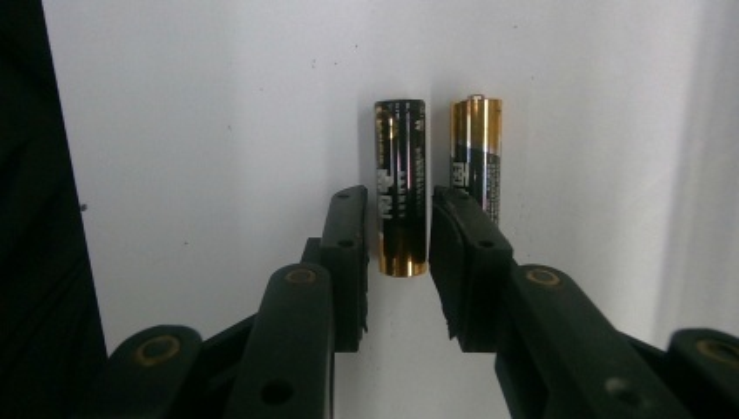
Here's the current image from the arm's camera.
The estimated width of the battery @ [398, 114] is 0.4 inches.
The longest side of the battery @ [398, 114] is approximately 1.7 inches.
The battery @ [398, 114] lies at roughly 3.4 inches from the camera.
